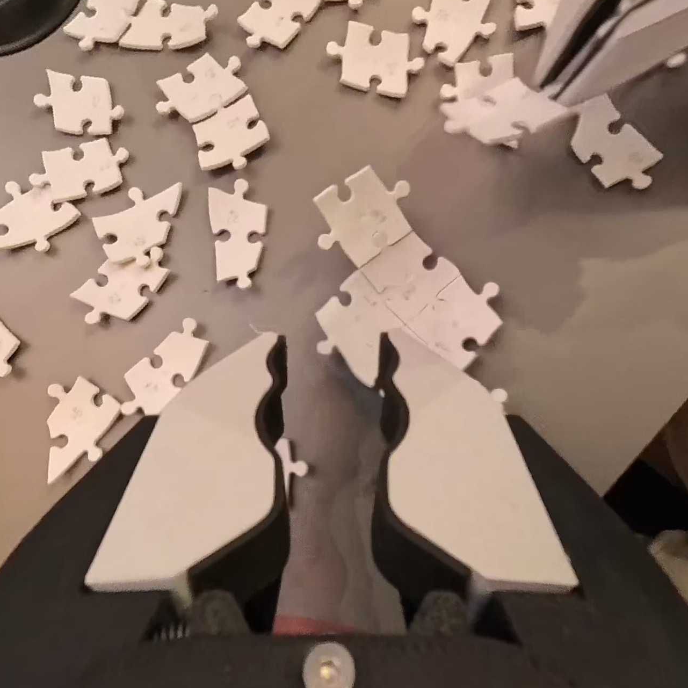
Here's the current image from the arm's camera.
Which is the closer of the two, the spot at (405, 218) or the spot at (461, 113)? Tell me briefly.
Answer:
The spot at (461, 113) is closer to the camera.
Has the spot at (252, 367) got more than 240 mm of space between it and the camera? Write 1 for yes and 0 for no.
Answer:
0
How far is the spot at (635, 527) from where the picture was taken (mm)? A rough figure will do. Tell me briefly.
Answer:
It's roughly 296 mm from the lens.
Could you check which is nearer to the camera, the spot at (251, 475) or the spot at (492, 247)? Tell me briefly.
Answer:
Looks like the spot at (251, 475).
